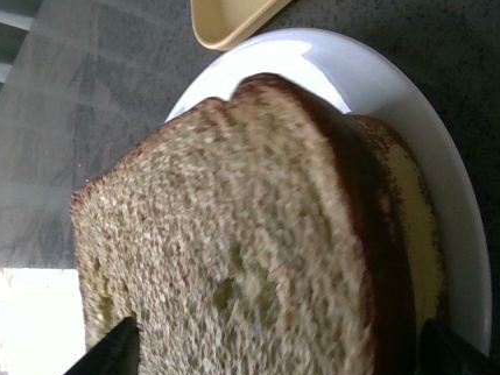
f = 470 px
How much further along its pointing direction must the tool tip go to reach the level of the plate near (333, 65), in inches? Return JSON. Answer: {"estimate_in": 3.4}
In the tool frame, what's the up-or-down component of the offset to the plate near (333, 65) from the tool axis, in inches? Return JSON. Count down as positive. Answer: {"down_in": -1.5}
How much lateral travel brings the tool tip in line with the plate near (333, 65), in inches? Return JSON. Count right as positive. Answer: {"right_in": 0.9}
